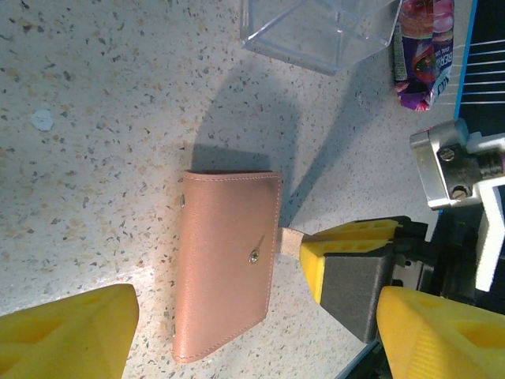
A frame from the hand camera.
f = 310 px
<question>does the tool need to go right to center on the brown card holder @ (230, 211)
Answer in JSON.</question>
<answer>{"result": false}</answer>
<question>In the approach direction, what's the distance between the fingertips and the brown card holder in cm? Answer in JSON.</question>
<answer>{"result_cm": 7.7}</answer>
